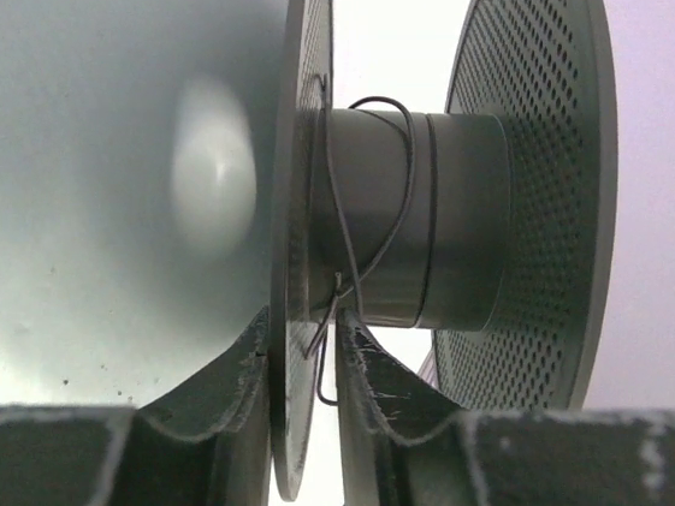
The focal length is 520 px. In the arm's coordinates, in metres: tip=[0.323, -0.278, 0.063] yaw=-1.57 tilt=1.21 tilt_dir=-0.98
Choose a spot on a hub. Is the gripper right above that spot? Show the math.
Hub: at (456, 221)
Where the gripper would land: (142, 285)
Error right in the image ≈ 0.053 m
Error up in the image ≈ 0.019 m
Image right, in the arm's axes = (cos(yaw), sin(yaw)) = (cos(-1.57), sin(-1.57)) = (0.001, -1.000)
Image up, in the arm's axes = (-sin(yaw), cos(yaw)) = (1.000, 0.001)
Move = error right × image right + error up × image up = 0.053 × (0.001, -1.000) + 0.019 × (1.000, 0.001) = (0.019, -0.053) m
Goal = tip + move = (0.323, -0.278) + (0.019, -0.053) = (0.342, -0.331) m
Length of the move = √(0.019² + (-0.053)²) = 0.056 m
Lined up (within 0.02 m)? 0.056 ≥ 0.02, so no
